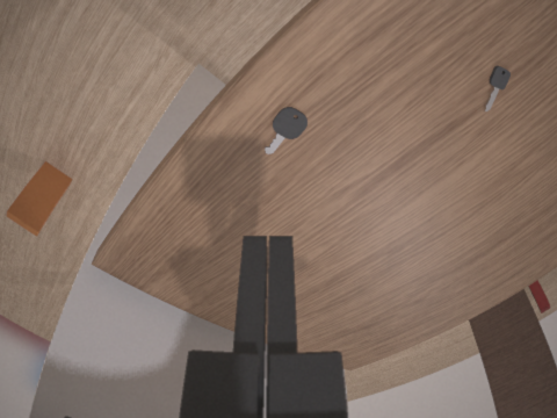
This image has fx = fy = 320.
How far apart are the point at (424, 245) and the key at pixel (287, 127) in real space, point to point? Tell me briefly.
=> Best guess: 232 mm.
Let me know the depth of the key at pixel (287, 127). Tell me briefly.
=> Somewhere near 250 mm.
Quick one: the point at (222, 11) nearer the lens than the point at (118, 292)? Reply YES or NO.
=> NO
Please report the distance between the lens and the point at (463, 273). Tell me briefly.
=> About 408 mm.
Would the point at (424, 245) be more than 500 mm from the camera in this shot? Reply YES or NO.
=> NO
